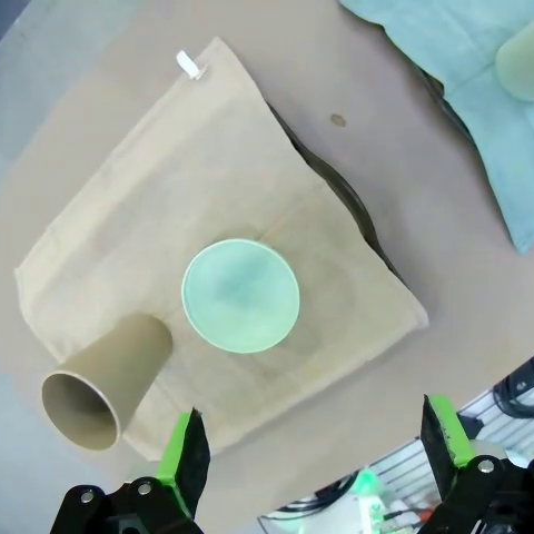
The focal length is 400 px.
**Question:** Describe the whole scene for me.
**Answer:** A beige cloth is spread on a pale surface, with a round mint-green container on it and a tan cup tipped over near its edge. Part of a light blue cloth with a pale green object on it shows at the top right. Black gripper parts with bright green pads are at the bottom, with cables and a metal rack-like area near the lower right.

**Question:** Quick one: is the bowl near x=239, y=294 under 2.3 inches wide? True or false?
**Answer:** False

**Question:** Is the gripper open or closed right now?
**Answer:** The gripper is open, with its two jaws spread apart.

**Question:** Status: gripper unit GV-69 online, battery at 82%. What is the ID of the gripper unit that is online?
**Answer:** The gripper unit's ID is GV-69.

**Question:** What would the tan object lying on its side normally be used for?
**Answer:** Holding drinks

